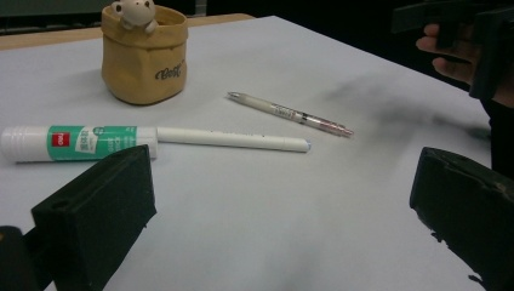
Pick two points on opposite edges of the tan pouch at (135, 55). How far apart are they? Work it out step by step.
True size ≈ 7.5 cm
Opposite edges: (103, 55), (184, 55)
Size in pixels = 184 - 103 = 81 px
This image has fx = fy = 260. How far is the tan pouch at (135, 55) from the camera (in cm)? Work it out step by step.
Distance from the camera = focal length · true size / size in pixels = 260 · 7.5 / 81 = 24.1 cm
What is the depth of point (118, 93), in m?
0.26
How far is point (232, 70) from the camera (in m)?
0.37
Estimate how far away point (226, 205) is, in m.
0.19
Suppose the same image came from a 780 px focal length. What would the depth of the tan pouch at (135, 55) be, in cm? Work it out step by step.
Distance from the camera = focal length · true size / size in pixels = 780 · 7.5 / 81 = 72.2 cm
